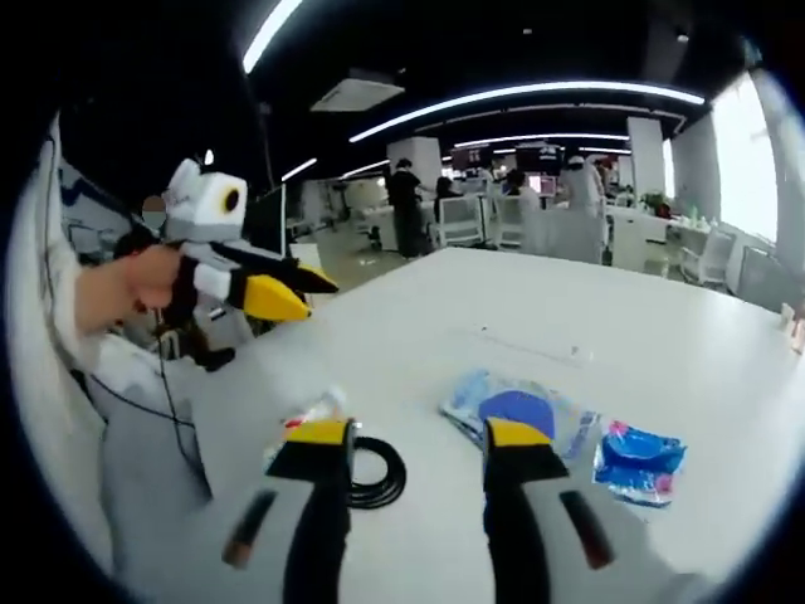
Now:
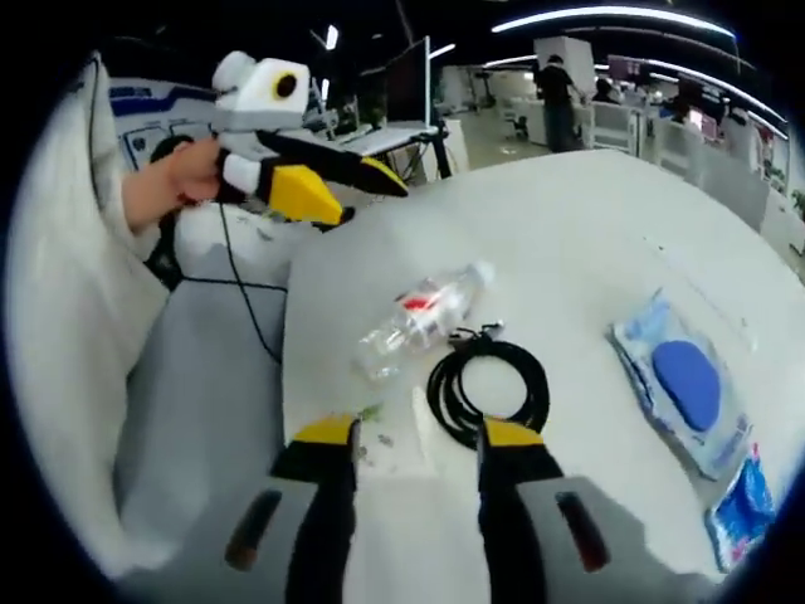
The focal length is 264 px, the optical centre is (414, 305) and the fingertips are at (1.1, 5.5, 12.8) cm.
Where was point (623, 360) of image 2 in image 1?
[454, 423]
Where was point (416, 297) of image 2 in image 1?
[294, 418]
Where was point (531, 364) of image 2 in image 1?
[386, 447]
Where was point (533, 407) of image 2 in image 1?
[395, 474]
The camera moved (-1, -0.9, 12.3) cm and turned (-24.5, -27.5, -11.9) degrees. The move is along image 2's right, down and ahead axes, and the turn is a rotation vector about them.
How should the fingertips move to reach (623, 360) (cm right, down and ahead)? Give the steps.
Match in image 1: (454, 423)
Lens distortion: too large to triangulate
Depth ~ 19.9 cm
Right of the camera ~ 20.8 cm
Down from the camera ~ 5.5 cm
Offset = (right, down, depth) - fingertips = (20.8, 5.5, 19.9) - (1.1, 5.5, 12.8) = (19.7, 0.0, 7.1) cm
Between the fingers? no
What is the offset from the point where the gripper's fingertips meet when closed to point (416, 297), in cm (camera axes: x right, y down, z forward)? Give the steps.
Match in image 1: (294, 418)
Lens distortion: too large to triangulate
Depth ~ 25.3 cm
Right of the camera = (x - centre x) * depth / focal length = (416 - 414) * 25.3 / 264 = 0.2 cm
Down from the camera = (y - centre y) * depth / focal length = (297 - 305) * 25.3 / 264 = -0.8 cm
Offset = (right, down, depth) - fingertips = (0.2, -0.8, 25.3) - (1.1, 5.5, 12.8) = (-0.9, -6.3, 12.5) cm
Between the fingers? no
